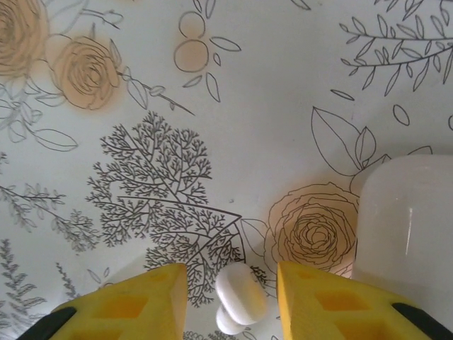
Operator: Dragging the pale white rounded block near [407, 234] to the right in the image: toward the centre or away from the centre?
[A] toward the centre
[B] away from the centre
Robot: [B]
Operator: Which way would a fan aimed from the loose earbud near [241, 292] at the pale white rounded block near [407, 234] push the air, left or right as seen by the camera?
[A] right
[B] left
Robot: [A]
